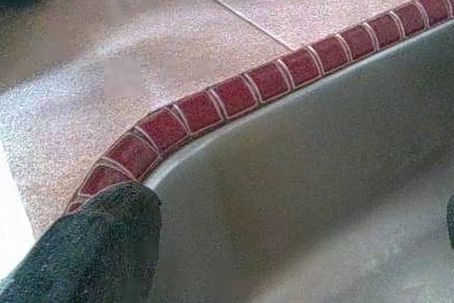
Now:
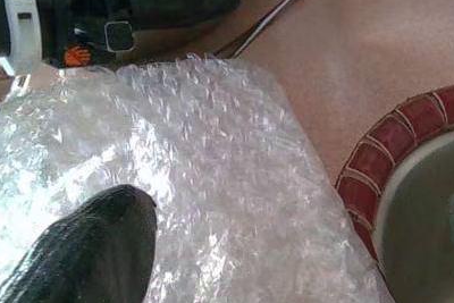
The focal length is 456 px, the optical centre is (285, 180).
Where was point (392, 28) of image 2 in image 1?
[146, 44]
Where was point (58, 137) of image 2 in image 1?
out of view
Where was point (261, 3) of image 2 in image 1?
[15, 30]
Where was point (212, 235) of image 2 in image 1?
out of view
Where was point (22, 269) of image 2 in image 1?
on the gripper
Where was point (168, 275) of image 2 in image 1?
out of view
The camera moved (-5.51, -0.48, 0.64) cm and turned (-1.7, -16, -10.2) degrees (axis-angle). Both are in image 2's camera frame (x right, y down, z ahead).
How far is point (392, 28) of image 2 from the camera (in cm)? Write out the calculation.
In image 1: (146, 44)
Lens distortion: small
Corrected for the turn = (146, 44) rotated by (1.7, 16, 10.2) degrees = (302, 24)
Parallax in x = 302 - 392 = -90 px
Pixels from centre = 302 - 285 = 17 px
Depth = (focal length · move right - pixels from centre · move ahead) / parallax = (456 · (-5.51) - 17 · 0.64) / (-90) = (-2512.56 - 10.88) / (-90) = -2523.44 / (-90) = 28.0 cm
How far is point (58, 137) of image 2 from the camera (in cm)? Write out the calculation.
In image 1: out of view, so can't triangulate
Estimated depth ≈ 17.4 cm
